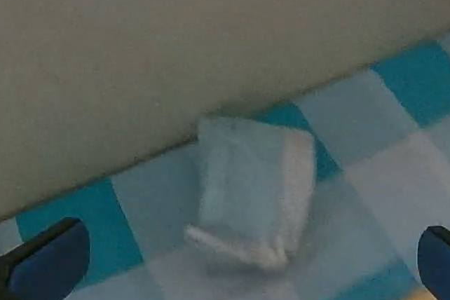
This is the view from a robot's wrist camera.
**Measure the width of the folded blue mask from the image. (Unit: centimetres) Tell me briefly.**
The folded blue mask is roughly 5.5 cm across.

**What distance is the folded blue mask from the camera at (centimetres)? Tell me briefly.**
Relative to the camera, the folded blue mask sits at a depth of 23.5 cm.

